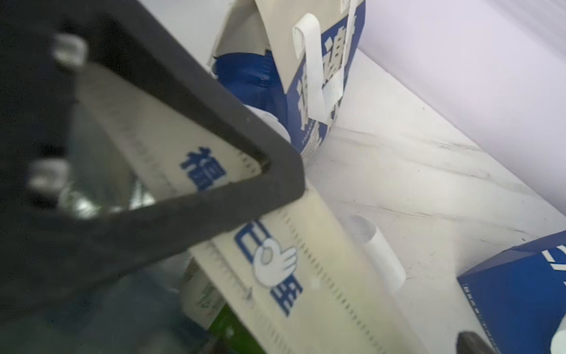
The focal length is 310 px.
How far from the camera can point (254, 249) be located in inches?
3.47

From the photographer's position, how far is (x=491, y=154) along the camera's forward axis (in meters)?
0.58

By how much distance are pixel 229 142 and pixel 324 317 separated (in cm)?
5.7

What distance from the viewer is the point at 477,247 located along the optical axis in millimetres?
459

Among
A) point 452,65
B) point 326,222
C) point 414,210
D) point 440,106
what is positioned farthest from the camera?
point 440,106

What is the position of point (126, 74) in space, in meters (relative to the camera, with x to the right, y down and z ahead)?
(-0.034, -0.022, 0.078)

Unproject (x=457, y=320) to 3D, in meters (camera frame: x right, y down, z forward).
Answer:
(0.243, 0.186, 0.400)

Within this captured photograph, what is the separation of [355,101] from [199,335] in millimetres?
422

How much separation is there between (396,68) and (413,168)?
0.22 meters

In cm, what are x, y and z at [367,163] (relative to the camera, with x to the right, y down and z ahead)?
(13.9, -2.1, 48.9)

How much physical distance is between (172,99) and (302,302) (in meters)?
0.06

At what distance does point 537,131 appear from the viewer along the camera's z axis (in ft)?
1.63

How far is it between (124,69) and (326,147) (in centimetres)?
42.6

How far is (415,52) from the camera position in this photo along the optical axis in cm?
56.5

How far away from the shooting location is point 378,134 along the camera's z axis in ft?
1.71

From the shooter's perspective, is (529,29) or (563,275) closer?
(563,275)

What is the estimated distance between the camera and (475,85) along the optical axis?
0.53 metres

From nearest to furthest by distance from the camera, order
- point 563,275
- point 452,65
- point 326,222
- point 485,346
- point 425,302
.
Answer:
point 485,346 < point 326,222 < point 563,275 < point 425,302 < point 452,65

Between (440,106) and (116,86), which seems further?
(440,106)

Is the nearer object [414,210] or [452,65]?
[414,210]

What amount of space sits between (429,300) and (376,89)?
35.8 centimetres

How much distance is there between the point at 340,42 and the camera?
1.156 feet

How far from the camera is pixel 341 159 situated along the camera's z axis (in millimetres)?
483
